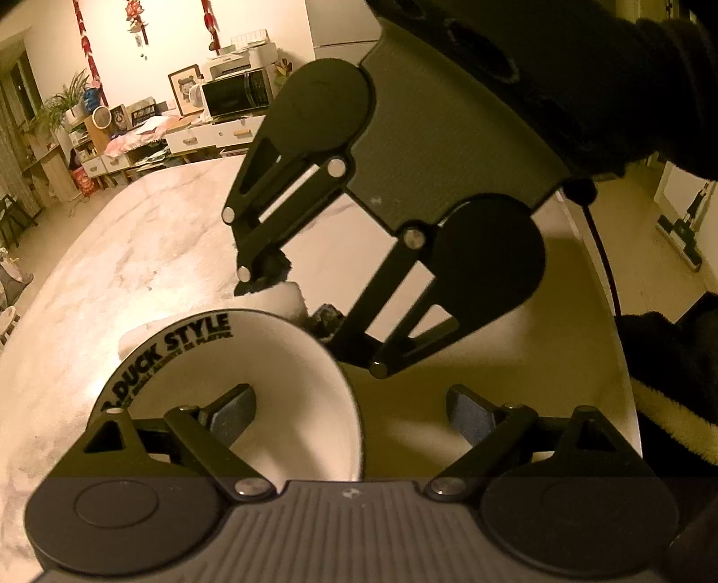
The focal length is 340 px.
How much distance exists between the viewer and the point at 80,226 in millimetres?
2098

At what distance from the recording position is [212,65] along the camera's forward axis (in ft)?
4.819

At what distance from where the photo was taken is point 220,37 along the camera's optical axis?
1.527 metres

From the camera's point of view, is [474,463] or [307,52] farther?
[307,52]

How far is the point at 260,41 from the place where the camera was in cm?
141.8

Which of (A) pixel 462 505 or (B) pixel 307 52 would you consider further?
(B) pixel 307 52

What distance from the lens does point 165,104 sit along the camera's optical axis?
6.417 ft

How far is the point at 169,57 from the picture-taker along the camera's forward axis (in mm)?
1639

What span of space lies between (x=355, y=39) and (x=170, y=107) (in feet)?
5.650

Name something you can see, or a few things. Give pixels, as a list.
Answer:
- pale marble-patterned table [134,233]

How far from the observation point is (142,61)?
1648mm

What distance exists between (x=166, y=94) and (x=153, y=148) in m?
0.447

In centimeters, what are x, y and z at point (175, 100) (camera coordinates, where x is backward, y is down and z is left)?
(-192.6, -157.9, 135.8)

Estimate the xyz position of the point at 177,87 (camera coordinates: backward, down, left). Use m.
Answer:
(-1.805, -1.614, 1.283)

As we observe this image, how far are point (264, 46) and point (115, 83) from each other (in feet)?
5.308

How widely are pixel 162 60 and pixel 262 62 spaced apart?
40.77 inches

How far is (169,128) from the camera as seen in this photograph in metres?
1.888
